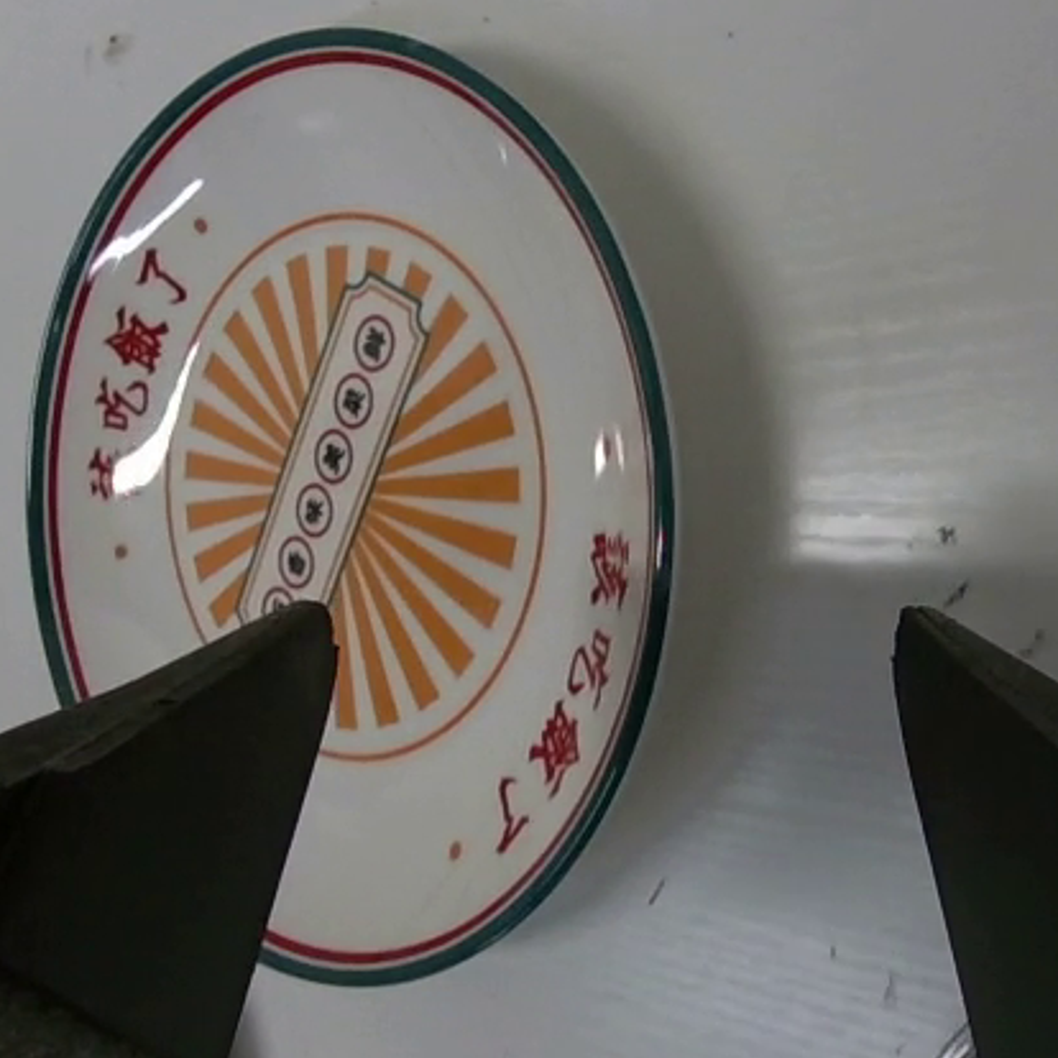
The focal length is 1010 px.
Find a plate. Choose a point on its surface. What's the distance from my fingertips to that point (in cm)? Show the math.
Where the fingertips would meet: at (608, 628), depth ≈ 14.9 cm
Plate: at (351, 376), depth ≈ 22.8 cm
Forward = object depth - fingertip depth = 22.8 - 14.9 = 7.9 cm
Right of the fingertips ≈ -6.2 cm
Down from the fingertips ≈ -4.7 cm
Total distance = sqrt(forward^2 + right^2 + down^2) = sqrt(7.9^2 + (-6.2)^2 + (-4.7)^2) = 11.1 cm
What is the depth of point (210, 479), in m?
0.254
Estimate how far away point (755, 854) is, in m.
0.179
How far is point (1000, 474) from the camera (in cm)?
15.6
